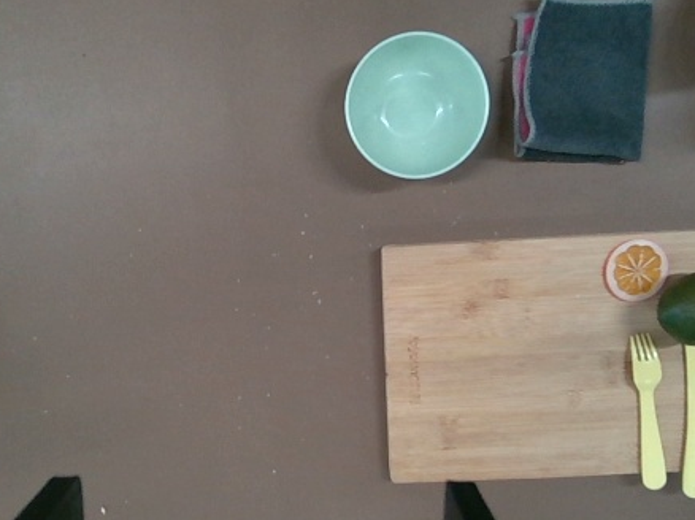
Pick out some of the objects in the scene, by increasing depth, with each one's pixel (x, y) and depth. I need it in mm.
1. green bowl: [416, 105], 550 mm
2. orange slice: [635, 270], 562 mm
3. yellow fork: [646, 367], 571 mm

